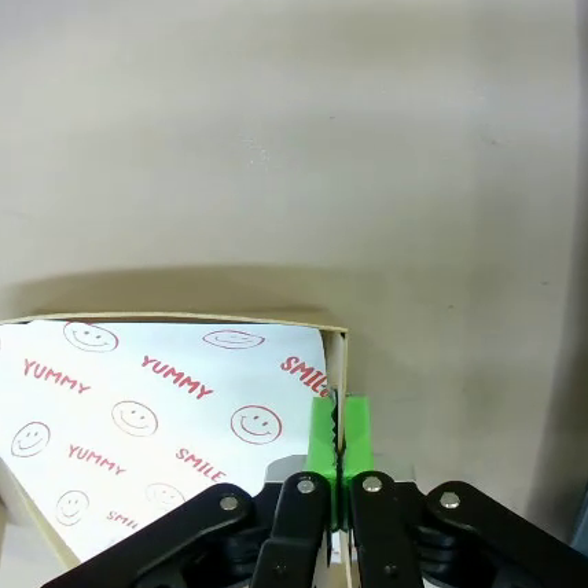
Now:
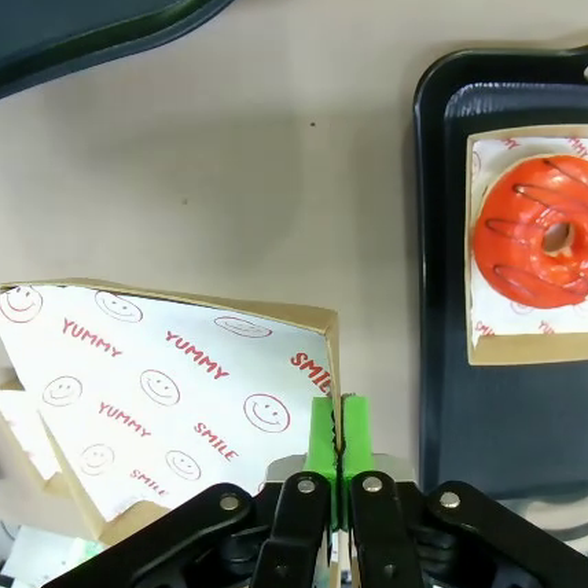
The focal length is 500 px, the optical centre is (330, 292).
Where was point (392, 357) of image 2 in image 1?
[540, 219]
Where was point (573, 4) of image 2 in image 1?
out of view
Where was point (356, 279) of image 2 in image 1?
out of view
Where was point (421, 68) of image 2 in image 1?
out of view
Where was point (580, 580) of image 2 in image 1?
on the gripper
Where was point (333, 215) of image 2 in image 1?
out of view
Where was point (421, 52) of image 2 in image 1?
out of view
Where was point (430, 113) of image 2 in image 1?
out of view
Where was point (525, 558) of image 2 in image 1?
on the gripper
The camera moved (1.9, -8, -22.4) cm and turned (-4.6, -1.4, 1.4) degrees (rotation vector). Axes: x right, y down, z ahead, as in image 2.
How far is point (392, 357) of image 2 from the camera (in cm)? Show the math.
Match in image 1: (540, 219)
Lens distortion: too large to triangulate
Depth ≈ 35.5 cm
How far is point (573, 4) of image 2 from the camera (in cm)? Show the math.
Match in image 1: out of view, so can't triangulate
Depth ≈ 23.2 cm
